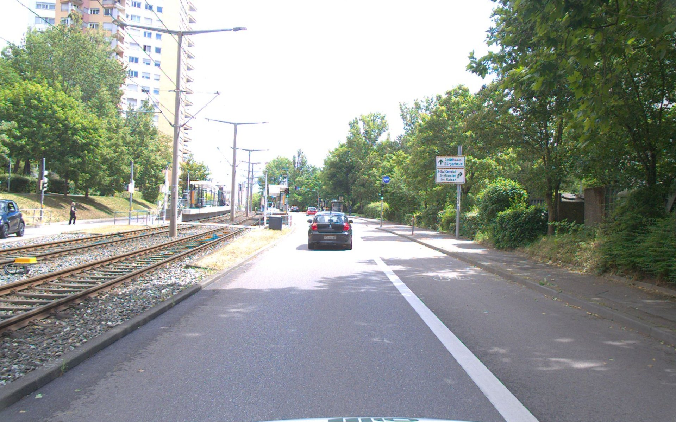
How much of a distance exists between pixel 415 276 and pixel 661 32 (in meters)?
8.51

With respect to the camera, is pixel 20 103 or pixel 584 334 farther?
pixel 20 103

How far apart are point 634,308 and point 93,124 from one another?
155 feet

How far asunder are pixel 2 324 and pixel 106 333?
2.25 metres

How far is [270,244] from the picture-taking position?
75.3 ft

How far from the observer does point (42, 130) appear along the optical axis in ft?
141

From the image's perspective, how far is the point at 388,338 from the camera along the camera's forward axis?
686cm

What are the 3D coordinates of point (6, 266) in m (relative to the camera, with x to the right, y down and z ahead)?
(-8.24, 1.37, 13.91)

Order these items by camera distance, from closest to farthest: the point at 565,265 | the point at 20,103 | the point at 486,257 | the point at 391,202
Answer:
the point at 565,265 < the point at 486,257 < the point at 20,103 < the point at 391,202

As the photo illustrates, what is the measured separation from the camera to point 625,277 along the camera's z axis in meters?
11.9

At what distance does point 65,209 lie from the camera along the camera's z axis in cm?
4733

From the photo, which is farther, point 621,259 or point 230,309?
point 621,259

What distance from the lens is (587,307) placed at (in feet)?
30.2

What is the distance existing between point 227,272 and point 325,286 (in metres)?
2.89

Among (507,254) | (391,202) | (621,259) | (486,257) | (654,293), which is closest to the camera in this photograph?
(654,293)

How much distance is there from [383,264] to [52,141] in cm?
3674

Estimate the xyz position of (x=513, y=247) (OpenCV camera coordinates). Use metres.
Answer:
(6.03, 1.34, 20.20)

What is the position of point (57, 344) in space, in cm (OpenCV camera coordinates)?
(-302, 138, 602)

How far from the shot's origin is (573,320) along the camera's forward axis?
8189 millimetres

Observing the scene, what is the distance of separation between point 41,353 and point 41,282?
638cm

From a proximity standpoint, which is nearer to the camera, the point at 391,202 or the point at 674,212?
the point at 674,212

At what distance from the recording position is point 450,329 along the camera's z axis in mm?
7375

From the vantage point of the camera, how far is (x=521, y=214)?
19784 mm
